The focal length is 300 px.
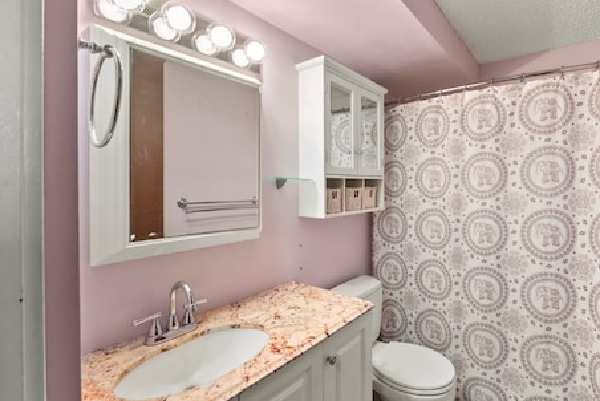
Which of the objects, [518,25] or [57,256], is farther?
[518,25]

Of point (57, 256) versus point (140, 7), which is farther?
point (140, 7)

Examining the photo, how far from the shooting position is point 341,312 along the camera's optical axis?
1.25 metres

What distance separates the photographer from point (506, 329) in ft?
5.09

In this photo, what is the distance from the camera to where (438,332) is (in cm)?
182

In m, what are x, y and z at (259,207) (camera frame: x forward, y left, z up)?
(1.44, 0.17, -0.02)

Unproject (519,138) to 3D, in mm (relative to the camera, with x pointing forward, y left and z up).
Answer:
(1423, -1208, 338)

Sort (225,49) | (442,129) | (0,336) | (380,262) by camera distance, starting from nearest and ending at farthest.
(0,336) → (225,49) → (442,129) → (380,262)

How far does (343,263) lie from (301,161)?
0.76 metres

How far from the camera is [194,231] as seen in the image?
1.26m

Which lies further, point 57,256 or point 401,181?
point 401,181

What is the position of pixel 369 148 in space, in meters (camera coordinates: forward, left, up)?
(1.84, -0.47, 0.34)

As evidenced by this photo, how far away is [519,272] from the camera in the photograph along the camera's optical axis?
1471 mm

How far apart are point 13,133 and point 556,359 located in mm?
2115

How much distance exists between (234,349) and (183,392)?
33 cm

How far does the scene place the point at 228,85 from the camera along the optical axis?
4.32 ft

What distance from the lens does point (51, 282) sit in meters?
0.40

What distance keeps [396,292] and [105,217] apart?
1.70 m

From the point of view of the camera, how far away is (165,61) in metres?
1.15

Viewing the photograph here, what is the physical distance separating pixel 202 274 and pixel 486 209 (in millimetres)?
1504

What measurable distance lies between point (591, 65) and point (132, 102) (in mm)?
2011

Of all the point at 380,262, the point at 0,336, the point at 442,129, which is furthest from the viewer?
the point at 380,262

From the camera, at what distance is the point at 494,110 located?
1.50 m
